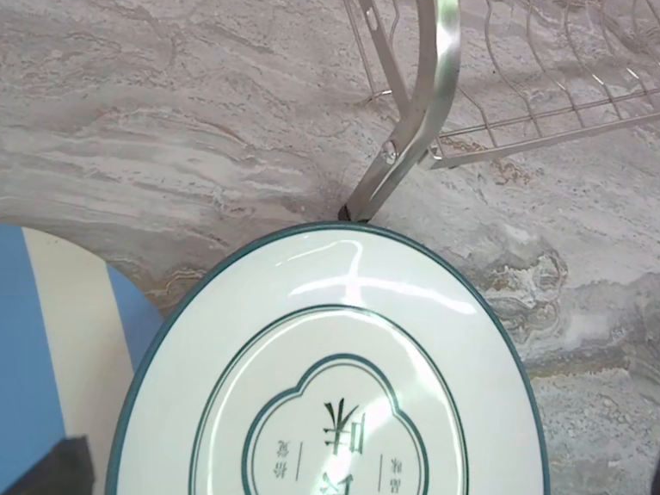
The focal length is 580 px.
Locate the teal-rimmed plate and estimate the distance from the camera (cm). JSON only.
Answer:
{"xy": [330, 440], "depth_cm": 29.1}

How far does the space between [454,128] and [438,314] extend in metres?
0.119

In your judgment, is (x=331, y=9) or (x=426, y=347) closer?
(x=426, y=347)

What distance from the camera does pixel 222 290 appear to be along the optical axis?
0.271 metres

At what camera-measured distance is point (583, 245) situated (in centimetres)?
37.1

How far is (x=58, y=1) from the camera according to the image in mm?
310

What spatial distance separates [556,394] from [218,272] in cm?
20.1

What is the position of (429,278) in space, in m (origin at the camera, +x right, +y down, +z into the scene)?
(0.053, 0.014, 0.311)

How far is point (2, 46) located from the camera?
29.6cm

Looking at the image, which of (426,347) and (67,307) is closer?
(67,307)

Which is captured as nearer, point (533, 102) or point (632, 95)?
point (533, 102)

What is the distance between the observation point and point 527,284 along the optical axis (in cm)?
35.0

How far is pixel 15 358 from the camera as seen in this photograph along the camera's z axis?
262 mm

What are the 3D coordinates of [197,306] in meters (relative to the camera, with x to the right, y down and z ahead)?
(-0.056, 0.022, 0.264)

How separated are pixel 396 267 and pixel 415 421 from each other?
0.234 feet

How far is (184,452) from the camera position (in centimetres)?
26.0

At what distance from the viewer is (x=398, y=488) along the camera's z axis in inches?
11.73

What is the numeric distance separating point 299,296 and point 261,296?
2.0cm
